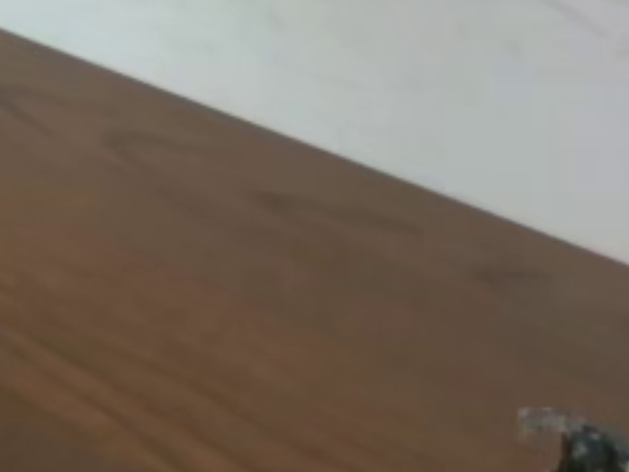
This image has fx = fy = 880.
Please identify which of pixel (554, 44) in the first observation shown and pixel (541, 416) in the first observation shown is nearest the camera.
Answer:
Pixel (541, 416) in the first observation shown
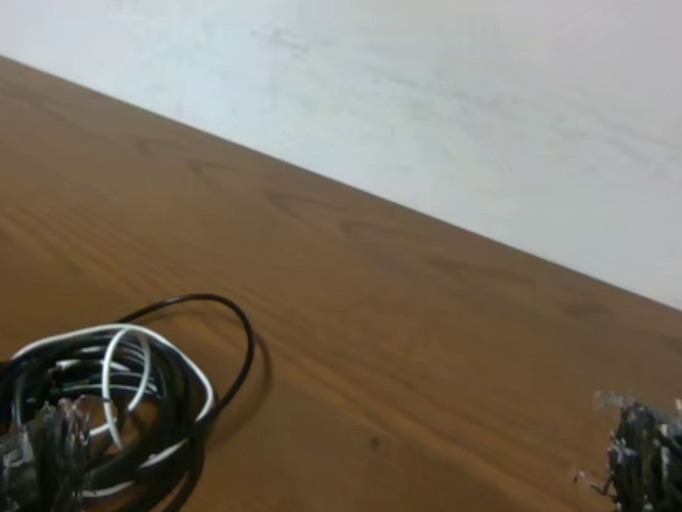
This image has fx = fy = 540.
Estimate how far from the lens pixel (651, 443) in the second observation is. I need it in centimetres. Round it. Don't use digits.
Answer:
Eight centimetres
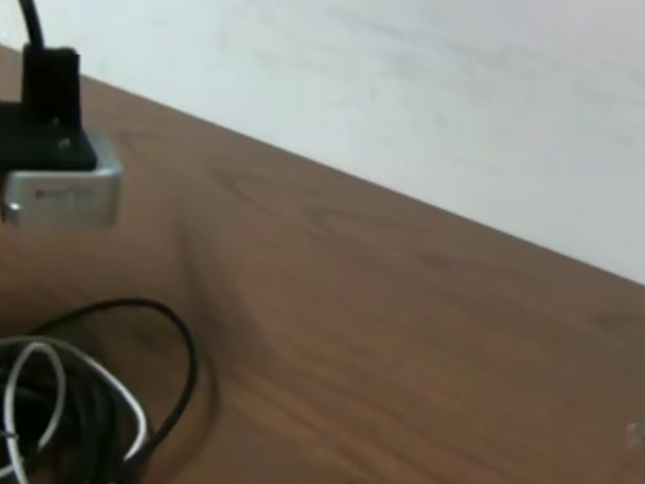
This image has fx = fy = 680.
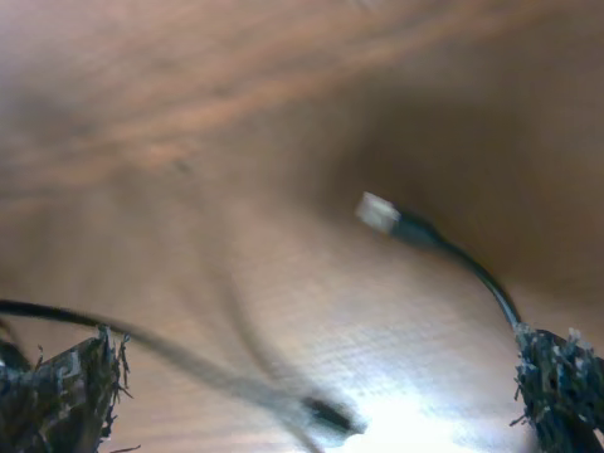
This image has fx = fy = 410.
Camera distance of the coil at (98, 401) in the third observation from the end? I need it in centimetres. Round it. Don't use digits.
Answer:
Thirty centimetres
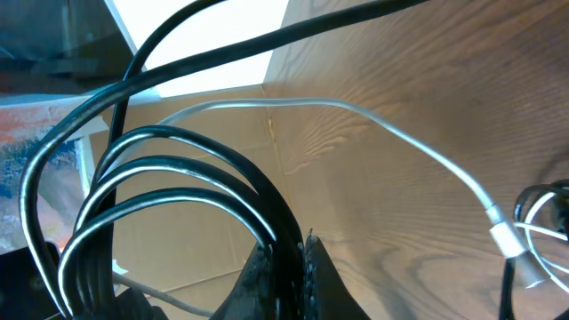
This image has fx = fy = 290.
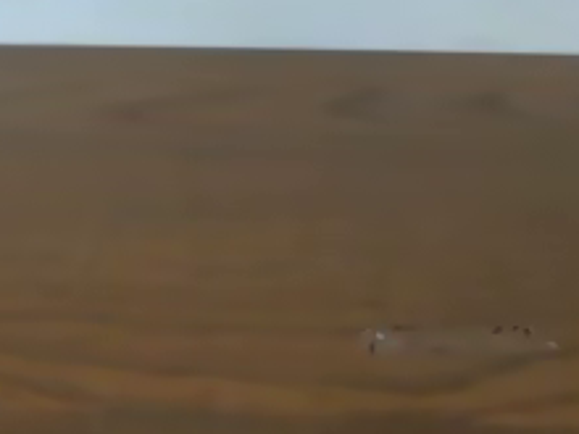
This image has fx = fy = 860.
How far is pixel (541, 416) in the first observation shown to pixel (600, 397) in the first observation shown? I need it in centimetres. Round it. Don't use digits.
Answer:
Five centimetres
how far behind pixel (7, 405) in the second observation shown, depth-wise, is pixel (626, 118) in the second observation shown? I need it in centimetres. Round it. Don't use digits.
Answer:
Twenty-five centimetres
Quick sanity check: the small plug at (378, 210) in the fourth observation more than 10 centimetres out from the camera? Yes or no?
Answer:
Yes
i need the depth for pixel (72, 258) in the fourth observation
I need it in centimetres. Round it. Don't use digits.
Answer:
Twenty-five centimetres
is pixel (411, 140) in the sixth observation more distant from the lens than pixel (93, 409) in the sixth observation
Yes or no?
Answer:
Yes
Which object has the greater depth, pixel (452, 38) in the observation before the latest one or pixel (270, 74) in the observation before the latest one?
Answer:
Pixel (270, 74) in the observation before the latest one
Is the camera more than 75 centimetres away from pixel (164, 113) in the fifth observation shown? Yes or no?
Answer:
Yes
